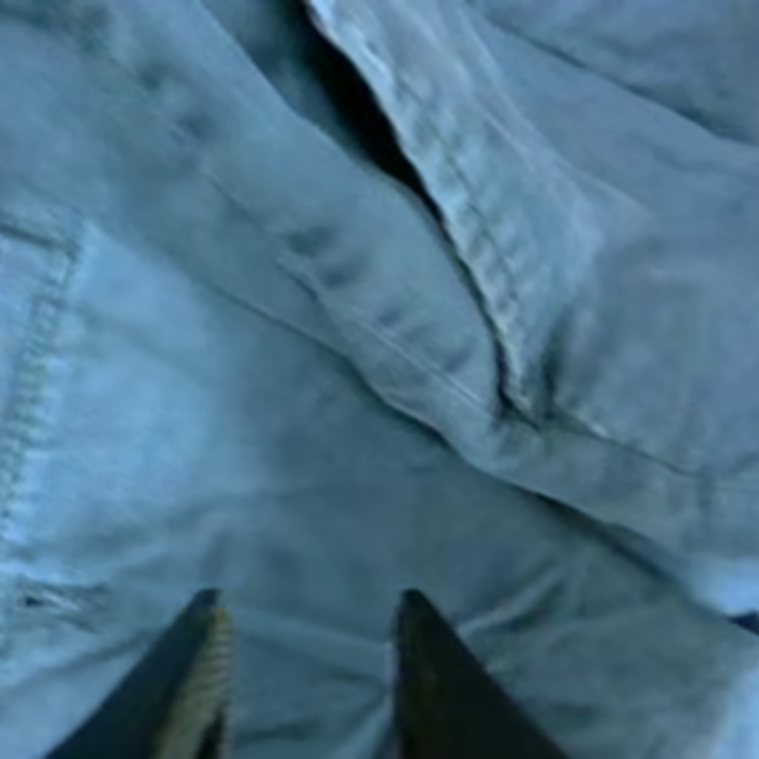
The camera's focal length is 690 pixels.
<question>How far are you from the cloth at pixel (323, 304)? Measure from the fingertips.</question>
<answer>Distance from the claw tips to the cloth at pixel (323, 304) is estimated at 6.7 centimeters.</answer>
